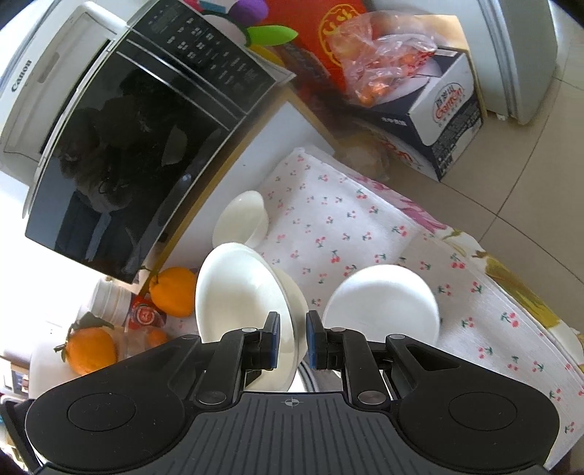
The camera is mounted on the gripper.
Query: Need to know if the spot at (484, 345) is further from the camera than the spot at (117, 208).
Result: nope
Query: Farther one, the spot at (214, 109) or the spot at (289, 50)?
Result: spot at (289, 50)
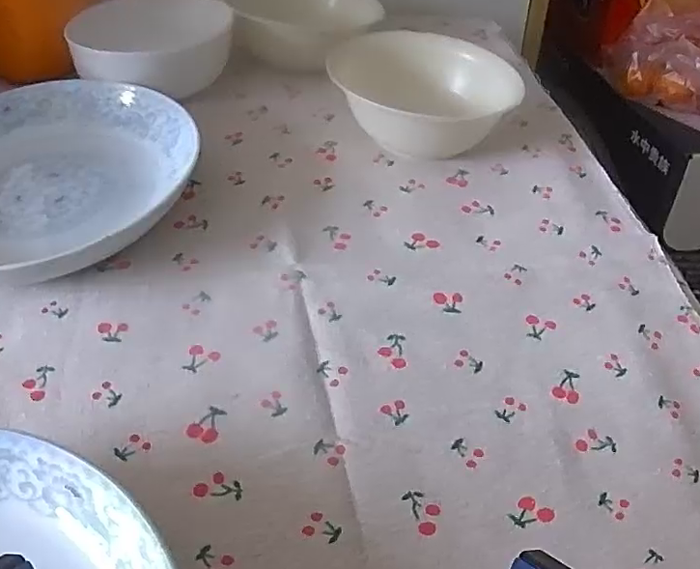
Query: Need to know if the spot at (91, 63) is further from the camera than the spot at (319, 15).
Result: nope
Query: Farther one, the spot at (95, 547) or the spot at (417, 235)?
Result: spot at (417, 235)
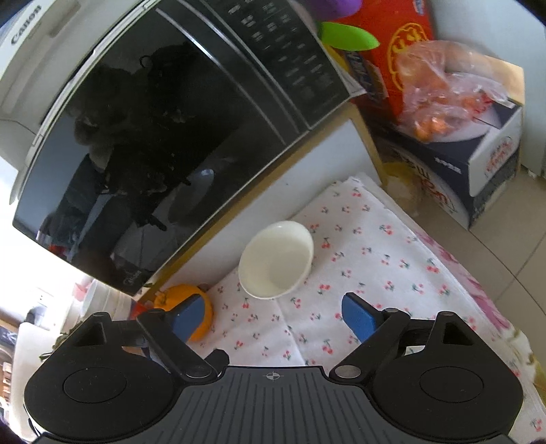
Query: Farther one, the spot at (231, 121) or the spot at (467, 132)?
Result: spot at (467, 132)
